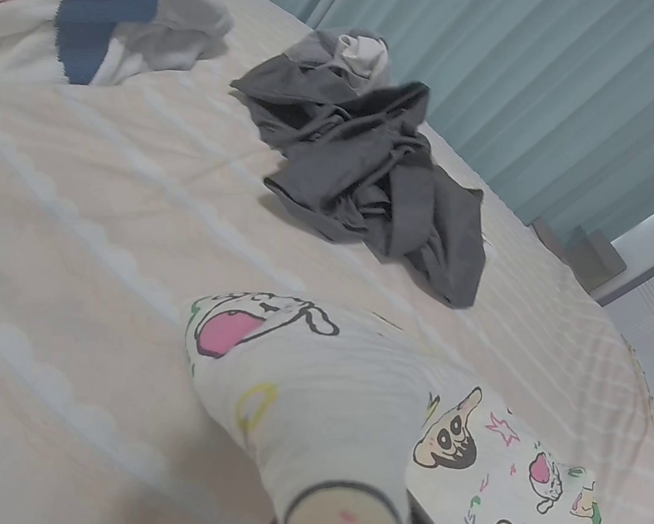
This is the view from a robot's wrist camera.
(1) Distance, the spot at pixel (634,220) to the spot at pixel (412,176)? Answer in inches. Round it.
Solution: 68 inches
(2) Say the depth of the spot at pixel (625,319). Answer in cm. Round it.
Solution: 95 centimetres
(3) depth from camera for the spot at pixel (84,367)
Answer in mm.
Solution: 127 millimetres
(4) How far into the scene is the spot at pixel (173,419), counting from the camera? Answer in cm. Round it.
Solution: 14 centimetres
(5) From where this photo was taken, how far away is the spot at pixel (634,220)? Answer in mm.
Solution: 1203 millimetres
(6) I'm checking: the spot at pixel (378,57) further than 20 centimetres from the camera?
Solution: yep
